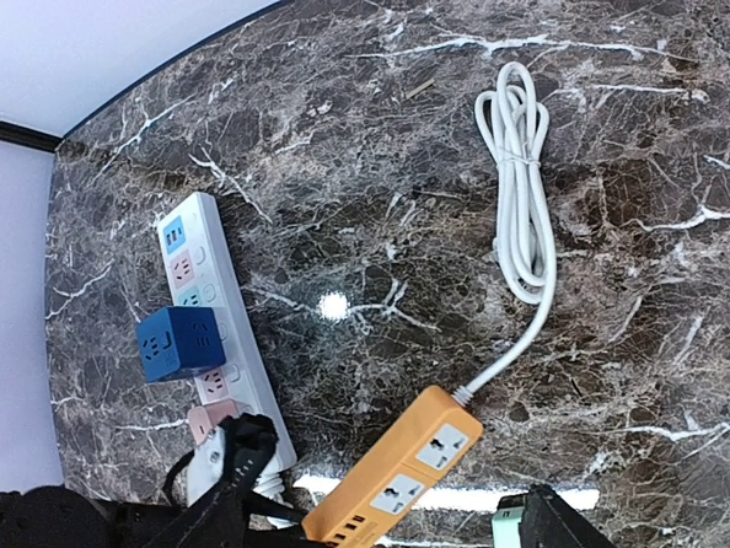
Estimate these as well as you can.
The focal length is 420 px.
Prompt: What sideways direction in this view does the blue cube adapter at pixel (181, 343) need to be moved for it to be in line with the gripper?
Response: right

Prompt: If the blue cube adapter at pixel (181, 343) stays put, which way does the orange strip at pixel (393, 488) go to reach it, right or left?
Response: left

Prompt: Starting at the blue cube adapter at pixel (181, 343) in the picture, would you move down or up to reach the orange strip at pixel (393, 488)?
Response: down

